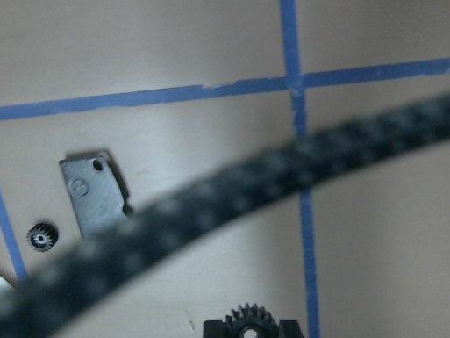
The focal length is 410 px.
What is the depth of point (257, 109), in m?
0.285
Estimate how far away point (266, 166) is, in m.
0.187
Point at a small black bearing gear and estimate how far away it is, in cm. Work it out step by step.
Pixel: (253, 331)
Endpoints: (225, 335), (278, 335)
Size in pixels = 278 - 225 = 53 px
Actual size ≈ 1.9 cm
Distance from the camera = focal length * actual size / size in pixels = 410 * 1.9 / 53 = 14.7 cm
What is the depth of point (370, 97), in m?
0.276
